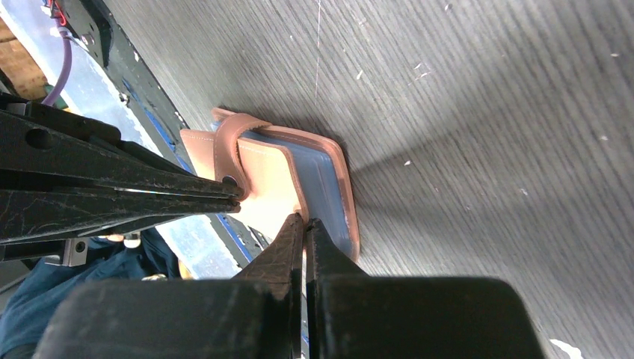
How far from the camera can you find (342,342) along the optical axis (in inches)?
1.21

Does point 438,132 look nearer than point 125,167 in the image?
Yes

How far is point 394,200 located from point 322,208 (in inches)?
1.20

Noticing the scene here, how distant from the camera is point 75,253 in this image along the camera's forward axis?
0.557ft

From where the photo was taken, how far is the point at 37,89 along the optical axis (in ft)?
9.703

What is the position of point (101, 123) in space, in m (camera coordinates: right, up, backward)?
(-0.115, 0.033, -0.174)

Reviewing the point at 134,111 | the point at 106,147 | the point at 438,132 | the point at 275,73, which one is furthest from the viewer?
the point at 134,111

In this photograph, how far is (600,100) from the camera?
67 mm

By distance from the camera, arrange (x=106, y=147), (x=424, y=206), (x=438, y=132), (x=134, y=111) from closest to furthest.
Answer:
1. (x=438, y=132)
2. (x=424, y=206)
3. (x=106, y=147)
4. (x=134, y=111)

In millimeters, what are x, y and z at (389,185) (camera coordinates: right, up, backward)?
(30, -1, -126)

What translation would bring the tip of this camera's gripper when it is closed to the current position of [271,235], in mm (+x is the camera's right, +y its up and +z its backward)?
(-18, -9, -18)

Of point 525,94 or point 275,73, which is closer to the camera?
point 525,94

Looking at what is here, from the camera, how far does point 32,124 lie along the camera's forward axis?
0.118 metres

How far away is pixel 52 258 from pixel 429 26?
20.0 cm

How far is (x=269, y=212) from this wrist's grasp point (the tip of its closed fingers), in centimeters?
1.9

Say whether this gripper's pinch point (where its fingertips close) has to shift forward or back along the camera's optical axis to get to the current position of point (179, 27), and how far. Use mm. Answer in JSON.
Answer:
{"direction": "forward", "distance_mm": 28}

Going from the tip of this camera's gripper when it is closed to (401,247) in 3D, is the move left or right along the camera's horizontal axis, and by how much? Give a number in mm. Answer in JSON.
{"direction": "right", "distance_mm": 42}

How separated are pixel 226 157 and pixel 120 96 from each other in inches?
9.38

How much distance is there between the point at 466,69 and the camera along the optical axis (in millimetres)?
83

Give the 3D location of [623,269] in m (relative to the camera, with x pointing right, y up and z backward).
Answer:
(0.079, -0.022, -0.082)

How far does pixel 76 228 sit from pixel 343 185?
0.108 m

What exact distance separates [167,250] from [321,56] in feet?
3.220

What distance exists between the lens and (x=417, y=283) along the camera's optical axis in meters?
0.034

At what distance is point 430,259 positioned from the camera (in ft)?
0.435

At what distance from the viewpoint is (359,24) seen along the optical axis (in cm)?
9.8

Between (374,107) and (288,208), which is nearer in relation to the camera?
(374,107)

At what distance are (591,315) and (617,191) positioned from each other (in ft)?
0.146
